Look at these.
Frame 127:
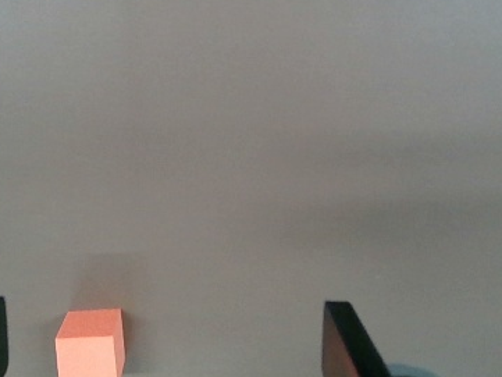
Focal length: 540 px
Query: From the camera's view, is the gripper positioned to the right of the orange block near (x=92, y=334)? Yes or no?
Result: yes
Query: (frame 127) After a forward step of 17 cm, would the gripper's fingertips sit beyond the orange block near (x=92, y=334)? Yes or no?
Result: no
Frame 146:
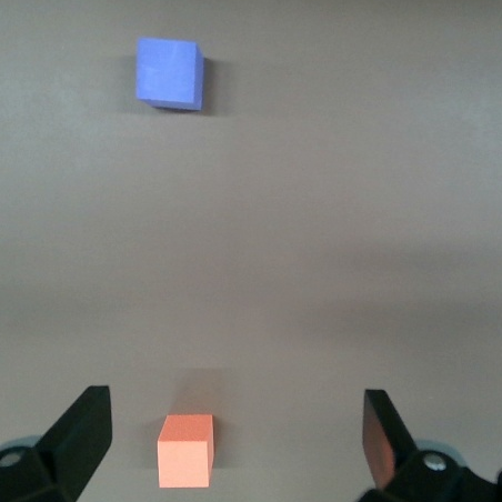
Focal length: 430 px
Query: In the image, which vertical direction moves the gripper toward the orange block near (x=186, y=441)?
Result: down
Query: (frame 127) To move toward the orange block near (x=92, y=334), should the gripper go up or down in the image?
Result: down
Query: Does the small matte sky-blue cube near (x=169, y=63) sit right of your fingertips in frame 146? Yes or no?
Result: no
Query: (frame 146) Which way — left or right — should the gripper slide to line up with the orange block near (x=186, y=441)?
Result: left
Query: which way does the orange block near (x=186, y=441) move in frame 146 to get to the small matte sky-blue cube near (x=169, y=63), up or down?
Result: up
